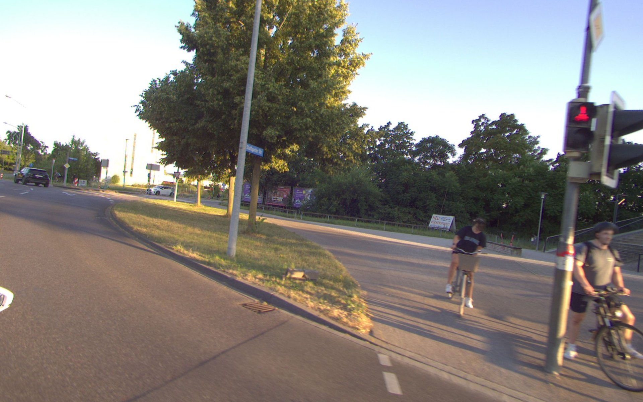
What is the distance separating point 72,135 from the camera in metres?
52.1

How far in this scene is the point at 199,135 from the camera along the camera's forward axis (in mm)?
14163

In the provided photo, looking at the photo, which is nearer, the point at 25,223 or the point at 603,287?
the point at 603,287

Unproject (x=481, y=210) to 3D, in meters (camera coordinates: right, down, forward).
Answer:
(19.48, 0.10, 40.57)

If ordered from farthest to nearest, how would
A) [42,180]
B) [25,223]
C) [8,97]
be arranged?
[8,97]
[42,180]
[25,223]

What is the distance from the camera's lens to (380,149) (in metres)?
49.6

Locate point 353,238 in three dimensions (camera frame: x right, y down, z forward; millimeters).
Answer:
(1667, 1483, 17948)

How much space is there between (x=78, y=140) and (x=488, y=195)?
60.9 meters

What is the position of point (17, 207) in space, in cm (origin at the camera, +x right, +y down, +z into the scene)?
(-1162, -8, 1259)

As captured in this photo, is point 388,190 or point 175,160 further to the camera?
point 388,190

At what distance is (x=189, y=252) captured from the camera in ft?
25.6

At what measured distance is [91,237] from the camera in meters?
8.70

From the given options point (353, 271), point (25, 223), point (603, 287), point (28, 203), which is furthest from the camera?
point (28, 203)

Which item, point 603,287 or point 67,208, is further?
point 67,208

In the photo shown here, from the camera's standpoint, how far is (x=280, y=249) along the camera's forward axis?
10.9m

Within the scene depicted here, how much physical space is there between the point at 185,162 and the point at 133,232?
971 cm

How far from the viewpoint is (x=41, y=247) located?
22.1ft

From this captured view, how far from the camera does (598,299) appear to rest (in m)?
4.32

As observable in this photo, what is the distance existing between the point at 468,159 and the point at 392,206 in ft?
50.4

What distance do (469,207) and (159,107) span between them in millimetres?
37781

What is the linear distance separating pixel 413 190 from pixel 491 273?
2934 cm

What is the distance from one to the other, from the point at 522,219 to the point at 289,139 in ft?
114

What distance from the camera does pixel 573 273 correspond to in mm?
3990
